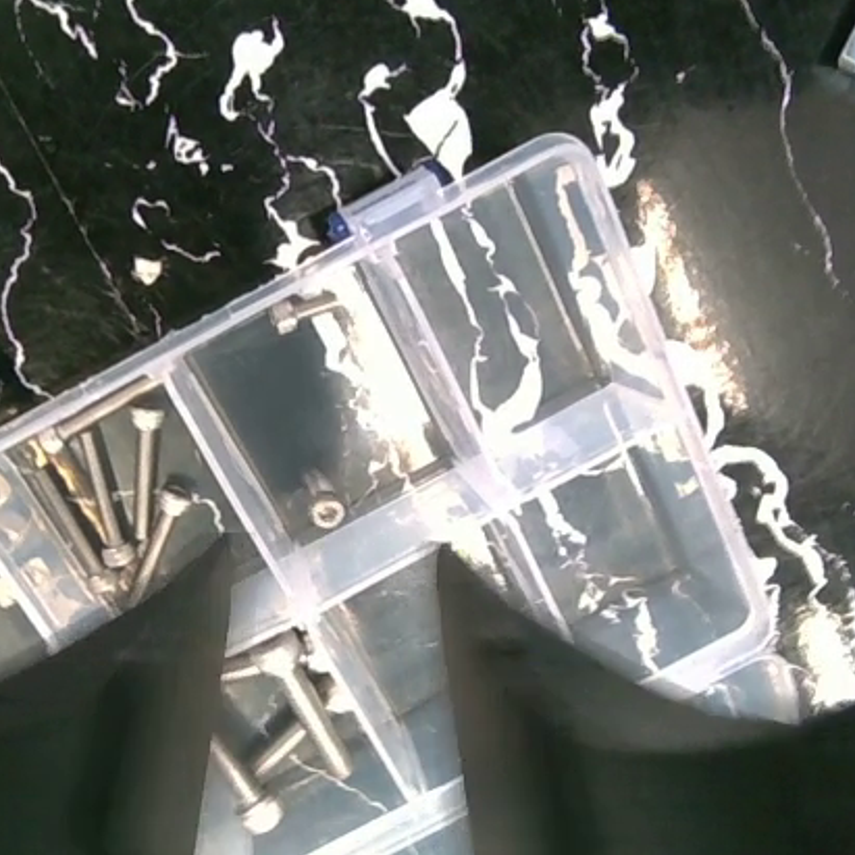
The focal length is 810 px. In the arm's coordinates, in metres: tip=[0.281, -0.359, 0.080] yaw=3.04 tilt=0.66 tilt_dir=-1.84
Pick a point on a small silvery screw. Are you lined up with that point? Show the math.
Small silvery screw: pixel (261, 812)
Going straight down, the gripper lands at: (302, 475)
Error right in the image ≈ -0.012 m
Error up in the image ≈ -0.093 m
Image right, in the arm's axes = (cos(yaw), sin(yaw)) = (cos(3.04), sin(3.04)) = (-0.995, 0.101)
Image up, in the arm's axes = (-sin(yaw), cos(yaw)) = (-0.101, -0.995)
Move = error right · image right + error up · image up = -0.012 · (-0.995, 0.101) + (-0.093) · (-0.101, -0.995) = (0.021, 0.091) m
New position = tip + move = (0.281, -0.359) + (0.021, 0.091) = (0.302, -0.268) m
Length of the move = √(0.021² + 0.091²) = 0.093 m
Lined up (within 0.02 m)? 0.093 ≥ 0.02, so no
